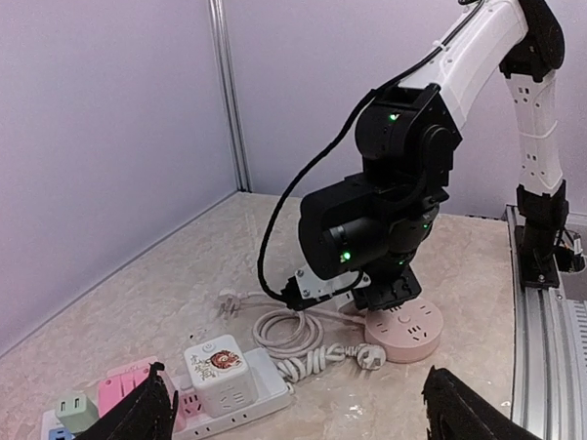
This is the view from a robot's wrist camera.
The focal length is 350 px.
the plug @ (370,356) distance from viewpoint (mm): 378
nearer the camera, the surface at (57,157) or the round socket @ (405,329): round socket @ (405,329)
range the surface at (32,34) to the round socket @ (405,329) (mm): 764
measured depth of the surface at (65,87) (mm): 520
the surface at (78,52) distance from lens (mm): 525
